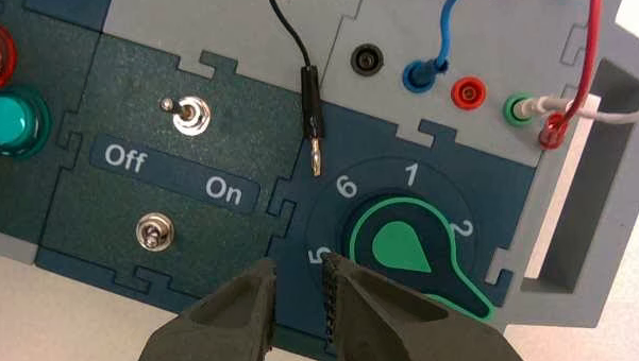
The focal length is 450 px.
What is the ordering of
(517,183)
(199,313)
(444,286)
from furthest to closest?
(517,183) > (444,286) > (199,313)

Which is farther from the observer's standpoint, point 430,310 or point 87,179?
point 87,179

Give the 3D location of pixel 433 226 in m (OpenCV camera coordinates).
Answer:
(0.043, 0.018, 0.179)

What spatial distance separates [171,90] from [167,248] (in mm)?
69

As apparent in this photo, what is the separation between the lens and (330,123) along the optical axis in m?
0.195

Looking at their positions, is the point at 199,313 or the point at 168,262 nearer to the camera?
the point at 199,313

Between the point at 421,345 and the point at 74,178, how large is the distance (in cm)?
16.7

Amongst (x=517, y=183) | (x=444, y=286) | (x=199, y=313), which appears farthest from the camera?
(x=517, y=183)

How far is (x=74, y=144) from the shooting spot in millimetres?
189

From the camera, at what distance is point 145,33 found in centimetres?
19.0

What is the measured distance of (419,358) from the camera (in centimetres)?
7.8

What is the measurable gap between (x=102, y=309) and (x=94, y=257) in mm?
106

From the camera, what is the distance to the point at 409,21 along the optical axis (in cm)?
19.7

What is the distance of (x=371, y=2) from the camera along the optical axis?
196 millimetres

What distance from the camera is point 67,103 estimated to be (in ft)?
0.617

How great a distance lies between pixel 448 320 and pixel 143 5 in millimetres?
175

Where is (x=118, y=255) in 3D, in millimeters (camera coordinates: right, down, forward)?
(-88, 33, 190)

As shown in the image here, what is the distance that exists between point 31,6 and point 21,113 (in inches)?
1.90

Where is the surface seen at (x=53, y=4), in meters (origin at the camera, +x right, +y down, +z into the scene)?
(-0.116, -0.077, 0.187)

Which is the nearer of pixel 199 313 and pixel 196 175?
pixel 199 313

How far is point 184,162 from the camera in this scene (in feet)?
0.628

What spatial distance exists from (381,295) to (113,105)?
0.146 meters

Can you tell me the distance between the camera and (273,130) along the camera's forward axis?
7.64 inches
